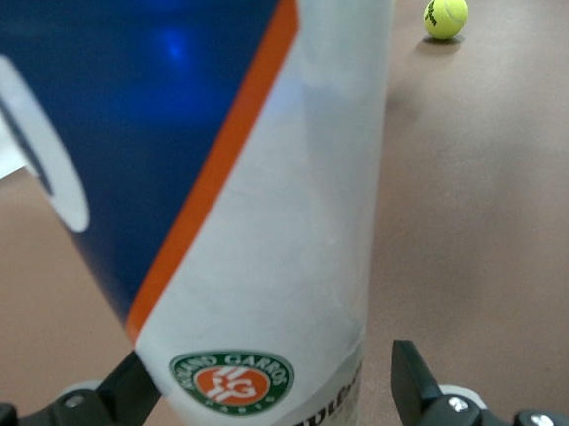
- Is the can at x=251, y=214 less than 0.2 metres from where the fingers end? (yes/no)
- Yes
